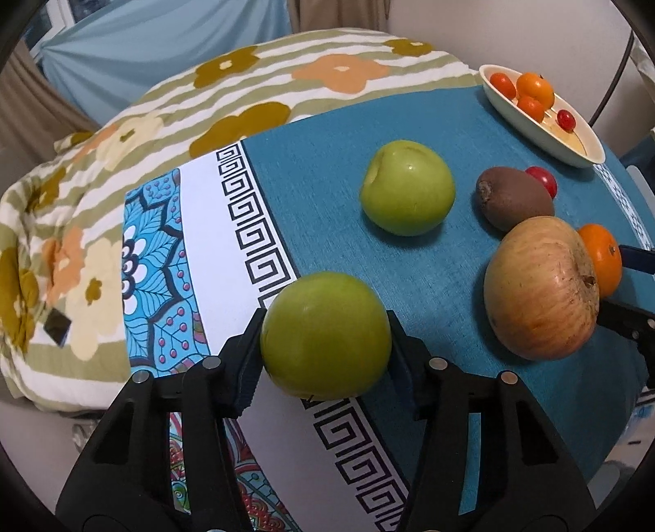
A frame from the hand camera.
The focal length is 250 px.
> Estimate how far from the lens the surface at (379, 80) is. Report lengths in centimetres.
Approximately 58.0 centimetres.
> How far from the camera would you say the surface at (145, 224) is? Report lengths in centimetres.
It's roughly 16.7 centimetres from the lens.
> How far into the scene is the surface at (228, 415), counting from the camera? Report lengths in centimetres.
The depth is 6.1 centimetres.
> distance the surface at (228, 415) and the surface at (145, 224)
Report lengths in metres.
Roughly 0.175 metres.
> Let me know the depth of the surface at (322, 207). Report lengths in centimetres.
It's 16.1 centimetres away.
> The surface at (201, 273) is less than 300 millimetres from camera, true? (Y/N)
Y
